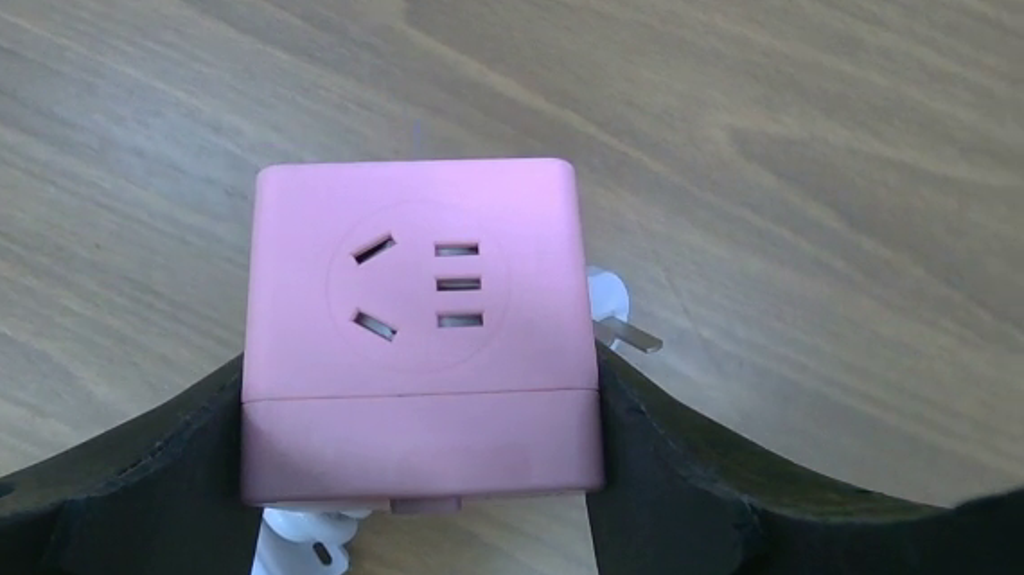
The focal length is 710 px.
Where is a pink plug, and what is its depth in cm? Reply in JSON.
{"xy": [423, 360], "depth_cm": 11.7}
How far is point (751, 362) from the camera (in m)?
0.211
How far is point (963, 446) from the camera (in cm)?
21.2
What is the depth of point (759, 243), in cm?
21.1
